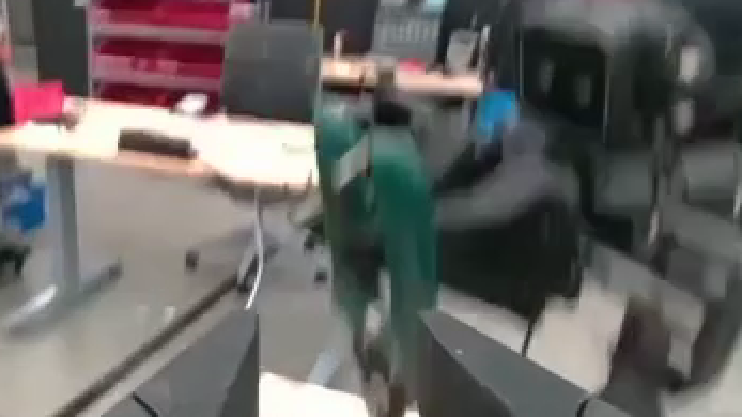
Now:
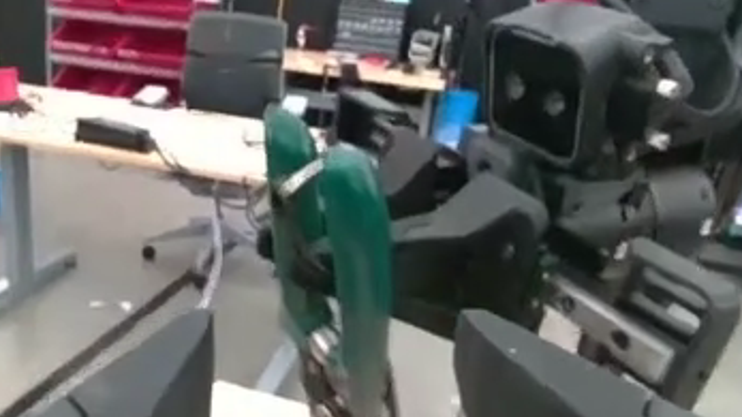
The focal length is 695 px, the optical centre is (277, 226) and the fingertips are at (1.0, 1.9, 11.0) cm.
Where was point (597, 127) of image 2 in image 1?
[625, 103]
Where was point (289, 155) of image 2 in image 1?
[336, 141]
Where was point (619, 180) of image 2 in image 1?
[648, 153]
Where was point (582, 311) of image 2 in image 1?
[617, 281]
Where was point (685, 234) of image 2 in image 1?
[716, 205]
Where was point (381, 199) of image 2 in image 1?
[425, 179]
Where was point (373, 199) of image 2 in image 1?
[416, 179]
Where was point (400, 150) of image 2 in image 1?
[440, 137]
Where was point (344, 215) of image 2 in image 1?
[390, 194]
